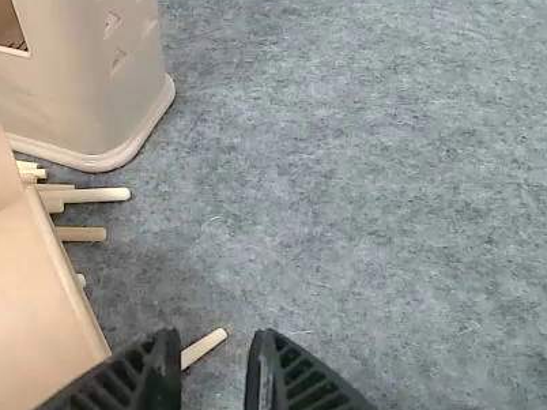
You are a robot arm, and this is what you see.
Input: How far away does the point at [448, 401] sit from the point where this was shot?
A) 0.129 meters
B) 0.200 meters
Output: B
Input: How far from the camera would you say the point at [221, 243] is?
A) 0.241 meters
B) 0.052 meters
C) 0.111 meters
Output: A
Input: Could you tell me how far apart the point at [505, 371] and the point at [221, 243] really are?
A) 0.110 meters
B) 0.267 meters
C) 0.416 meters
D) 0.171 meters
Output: A
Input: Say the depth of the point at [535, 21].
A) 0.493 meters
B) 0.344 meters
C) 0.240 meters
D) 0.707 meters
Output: B
